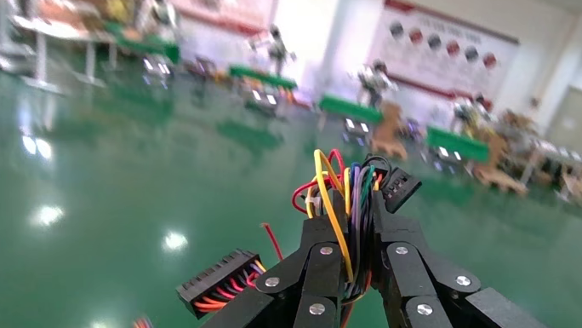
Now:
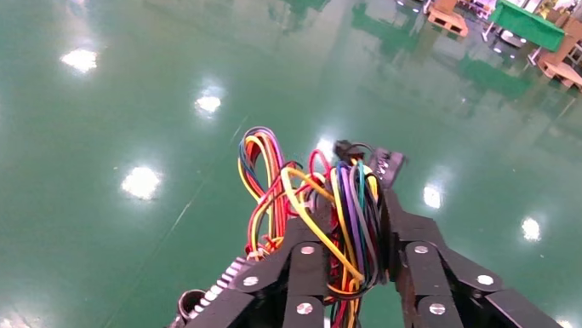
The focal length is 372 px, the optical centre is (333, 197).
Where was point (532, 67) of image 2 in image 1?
[470, 177]
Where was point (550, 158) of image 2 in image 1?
[499, 257]
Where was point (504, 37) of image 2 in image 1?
[440, 155]
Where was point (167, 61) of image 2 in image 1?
[130, 210]
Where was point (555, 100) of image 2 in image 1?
[498, 202]
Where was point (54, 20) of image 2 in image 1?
[25, 185]
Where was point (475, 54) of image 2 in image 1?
[419, 173]
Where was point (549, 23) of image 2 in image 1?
[475, 140]
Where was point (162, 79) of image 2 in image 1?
[125, 228]
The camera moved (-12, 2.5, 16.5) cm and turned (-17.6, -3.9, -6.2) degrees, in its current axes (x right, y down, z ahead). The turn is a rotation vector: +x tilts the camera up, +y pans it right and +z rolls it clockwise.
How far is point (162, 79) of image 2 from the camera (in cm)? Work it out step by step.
Match in image 1: (125, 228)
Lens distortion: small
With the camera's turn undone = (125, 228) rotated by (17.6, 3.9, 6.2) degrees = (156, 92)
Shift in y = 92 - 79 = 13 px
Pixels from centre = 92 - 197 = -105 px
Depth = (focal length * move down - pixels from centre * move ahead) / shift = (372 * 2.5 - (-105) * 16.5) / 13 = (930 - (-1732.5)) / 13 = 2662.5 / 13 = 204.8 cm
